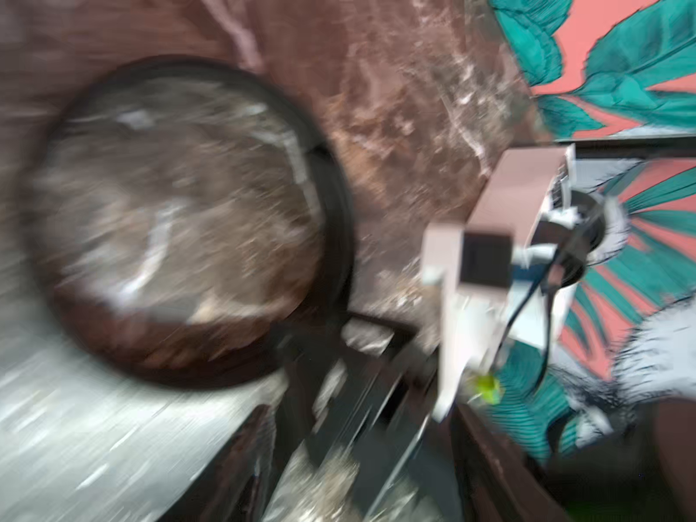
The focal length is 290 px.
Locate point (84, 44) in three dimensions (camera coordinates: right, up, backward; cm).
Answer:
(-11.1, 8.6, -12.7)

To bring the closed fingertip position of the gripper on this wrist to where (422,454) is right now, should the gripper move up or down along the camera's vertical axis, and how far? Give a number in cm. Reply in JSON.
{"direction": "down", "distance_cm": 3.4}

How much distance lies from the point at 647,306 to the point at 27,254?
772 mm

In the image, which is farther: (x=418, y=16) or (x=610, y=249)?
(x=610, y=249)

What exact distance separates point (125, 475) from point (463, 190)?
1.254 ft

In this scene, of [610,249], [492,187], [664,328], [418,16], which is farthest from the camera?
[610,249]

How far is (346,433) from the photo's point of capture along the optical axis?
0.125 metres

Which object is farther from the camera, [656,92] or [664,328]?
[664,328]

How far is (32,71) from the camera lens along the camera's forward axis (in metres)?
0.120

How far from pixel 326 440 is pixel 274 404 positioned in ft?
0.405

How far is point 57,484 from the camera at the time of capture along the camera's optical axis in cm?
15.6

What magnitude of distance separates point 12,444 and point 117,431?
39 mm

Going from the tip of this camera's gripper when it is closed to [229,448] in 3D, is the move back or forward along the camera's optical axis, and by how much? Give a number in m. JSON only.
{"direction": "back", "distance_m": 0.020}

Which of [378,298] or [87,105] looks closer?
[87,105]

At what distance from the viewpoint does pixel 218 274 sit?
0.607ft

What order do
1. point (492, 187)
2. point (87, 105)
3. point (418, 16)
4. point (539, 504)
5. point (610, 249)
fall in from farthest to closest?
point (610, 249) > point (492, 187) > point (418, 16) > point (87, 105) > point (539, 504)

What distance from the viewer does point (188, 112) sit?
0.156 meters

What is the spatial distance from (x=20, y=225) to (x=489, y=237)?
0.201m

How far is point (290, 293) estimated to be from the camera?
22.3 cm

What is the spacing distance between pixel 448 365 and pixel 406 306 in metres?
0.189

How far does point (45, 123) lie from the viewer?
0.125 meters

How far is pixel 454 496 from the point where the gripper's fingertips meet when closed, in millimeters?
70

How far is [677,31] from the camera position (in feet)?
1.098

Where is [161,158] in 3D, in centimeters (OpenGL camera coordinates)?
(-9.5, 4.9, -15.3)

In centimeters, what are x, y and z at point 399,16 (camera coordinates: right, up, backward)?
(4.3, 18.8, -23.6)

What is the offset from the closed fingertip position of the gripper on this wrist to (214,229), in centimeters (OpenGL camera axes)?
(-8.3, 6.6, -8.2)

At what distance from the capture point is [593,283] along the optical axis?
0.561 metres
